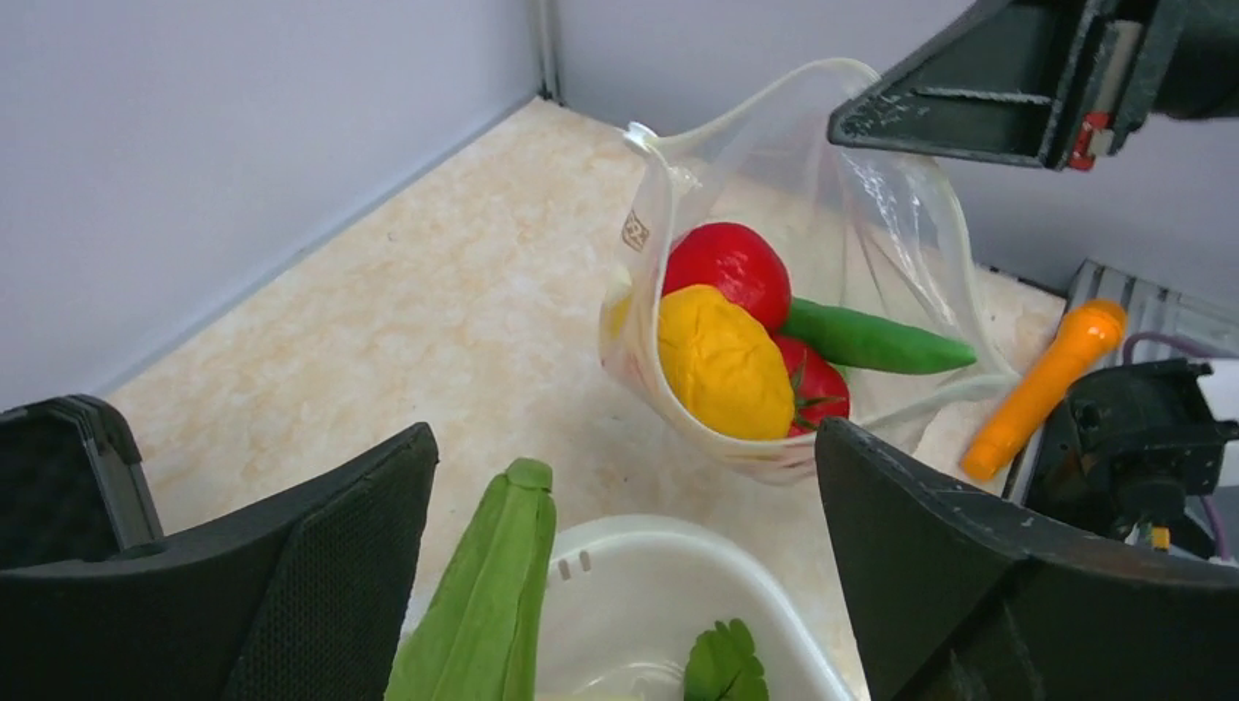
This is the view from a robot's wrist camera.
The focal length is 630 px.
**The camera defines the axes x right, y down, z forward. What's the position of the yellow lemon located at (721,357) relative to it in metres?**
(0.040, 0.003, 0.275)

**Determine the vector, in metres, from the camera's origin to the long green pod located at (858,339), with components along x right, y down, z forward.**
(0.109, -0.005, 0.299)

